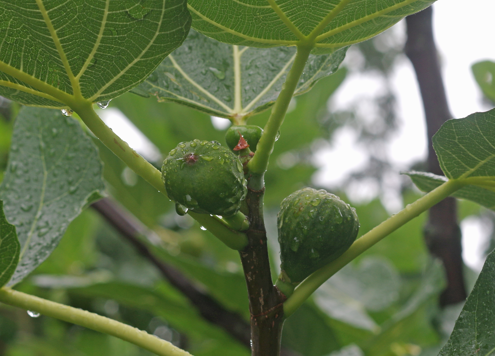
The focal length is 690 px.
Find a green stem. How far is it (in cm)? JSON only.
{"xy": [368, 244], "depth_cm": 32.4}
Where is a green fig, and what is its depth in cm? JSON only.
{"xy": [313, 231], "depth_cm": 31.8}
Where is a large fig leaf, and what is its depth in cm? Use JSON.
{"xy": [230, 76], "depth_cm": 39.2}
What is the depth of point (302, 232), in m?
0.32
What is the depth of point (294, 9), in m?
0.29
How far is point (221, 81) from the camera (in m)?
0.39
